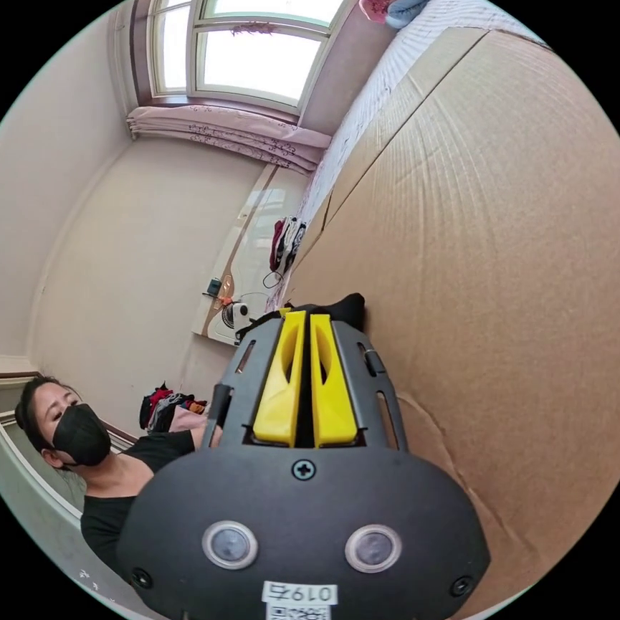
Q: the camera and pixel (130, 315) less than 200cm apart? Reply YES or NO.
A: NO.
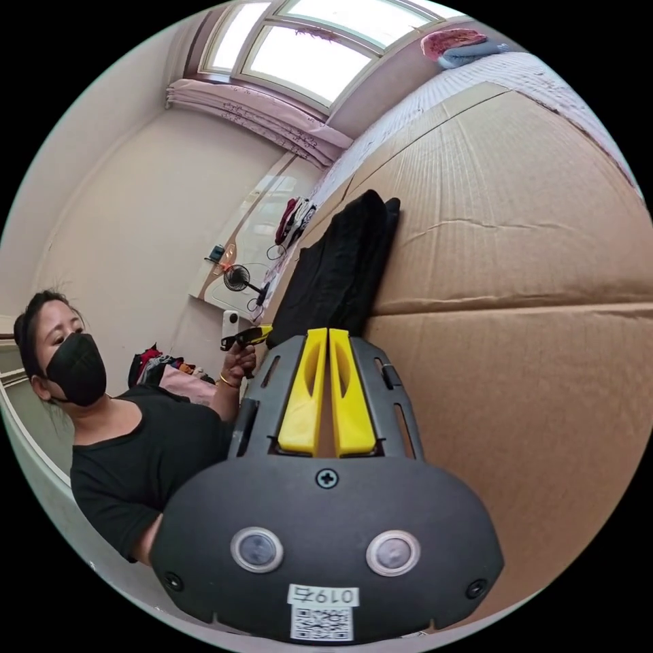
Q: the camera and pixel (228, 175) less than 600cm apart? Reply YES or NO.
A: YES.
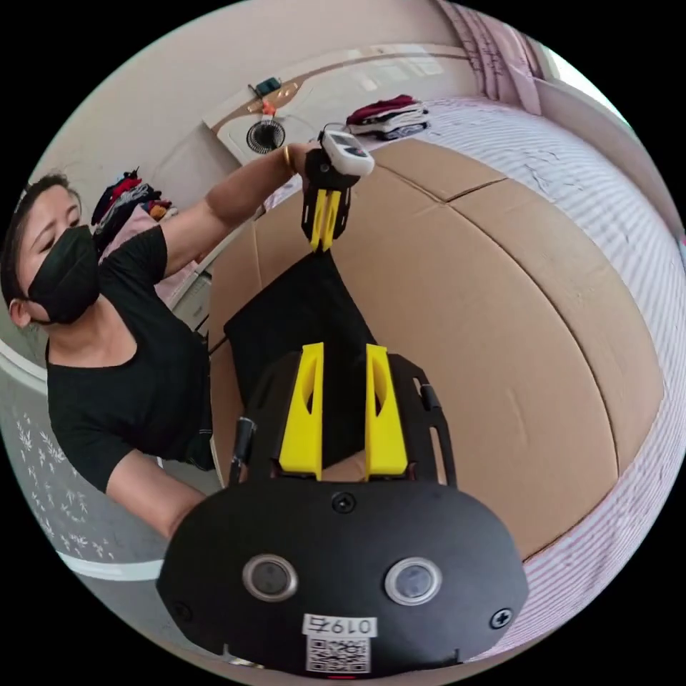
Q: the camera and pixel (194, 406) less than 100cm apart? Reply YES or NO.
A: YES.
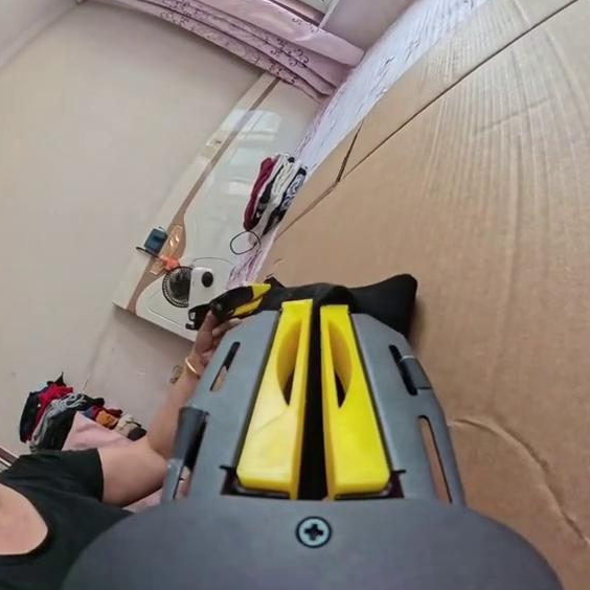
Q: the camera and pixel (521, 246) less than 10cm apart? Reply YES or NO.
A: NO.
